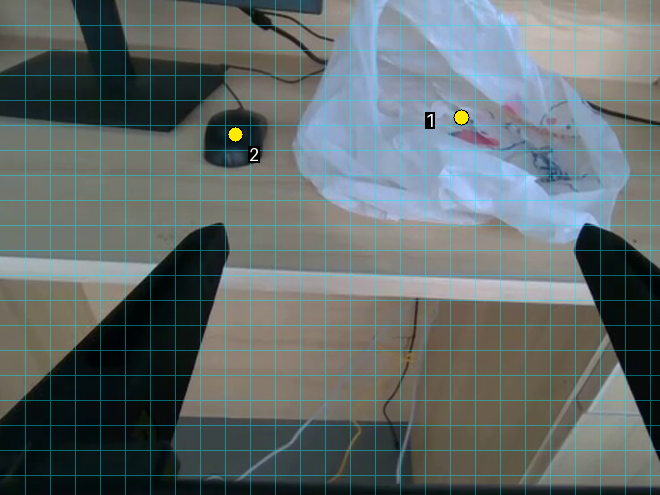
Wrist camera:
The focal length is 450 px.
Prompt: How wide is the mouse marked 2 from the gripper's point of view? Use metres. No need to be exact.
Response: around 0.05 m

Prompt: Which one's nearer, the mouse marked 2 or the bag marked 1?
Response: the mouse

